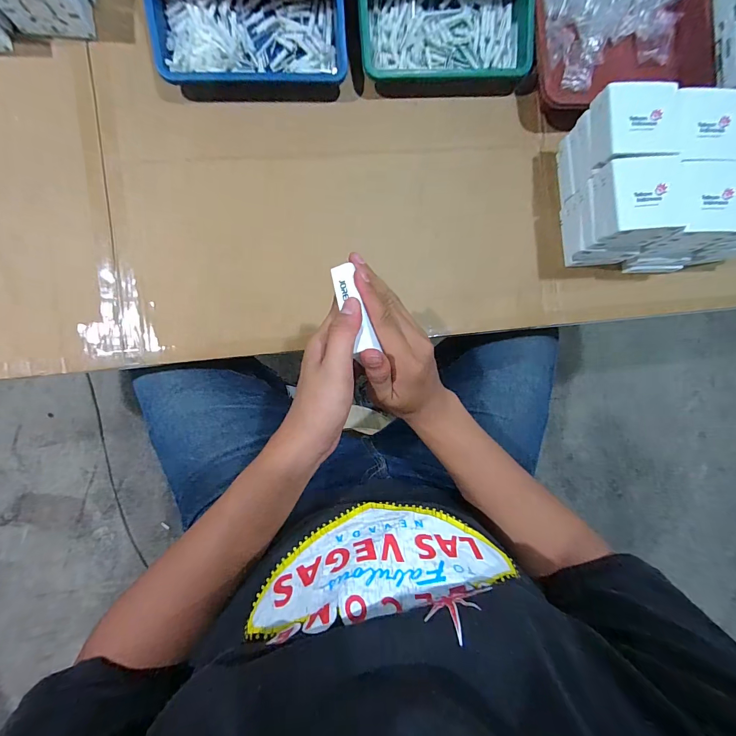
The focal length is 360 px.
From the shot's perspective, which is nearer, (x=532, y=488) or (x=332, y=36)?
(x=532, y=488)

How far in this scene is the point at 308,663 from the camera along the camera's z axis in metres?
0.209

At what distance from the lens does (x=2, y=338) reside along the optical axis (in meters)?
0.458

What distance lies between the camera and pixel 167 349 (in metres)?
0.479

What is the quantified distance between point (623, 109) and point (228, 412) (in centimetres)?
60.4

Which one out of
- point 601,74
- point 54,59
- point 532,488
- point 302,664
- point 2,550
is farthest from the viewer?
point 2,550

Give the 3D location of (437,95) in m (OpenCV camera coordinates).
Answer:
(0.103, -0.405, 0.534)

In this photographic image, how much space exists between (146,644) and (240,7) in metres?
0.703

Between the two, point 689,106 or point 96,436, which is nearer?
point 689,106

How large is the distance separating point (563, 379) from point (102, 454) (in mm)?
1598

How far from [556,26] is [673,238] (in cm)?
34.8

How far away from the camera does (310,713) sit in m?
0.187

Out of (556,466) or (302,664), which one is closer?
(302,664)

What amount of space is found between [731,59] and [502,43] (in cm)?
30.2

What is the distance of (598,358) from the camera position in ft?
4.155

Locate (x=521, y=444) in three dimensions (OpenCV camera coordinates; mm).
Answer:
(216, 107, 504)

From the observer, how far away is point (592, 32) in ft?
1.639

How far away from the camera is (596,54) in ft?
1.692

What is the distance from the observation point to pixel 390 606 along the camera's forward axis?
0.265 meters

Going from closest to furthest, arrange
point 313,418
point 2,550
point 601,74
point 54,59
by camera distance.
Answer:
point 313,418, point 54,59, point 601,74, point 2,550

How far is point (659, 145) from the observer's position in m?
0.417

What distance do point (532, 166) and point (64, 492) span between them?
1.528 m

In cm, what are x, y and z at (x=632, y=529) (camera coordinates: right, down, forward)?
(104.2, 63.7, 141.5)
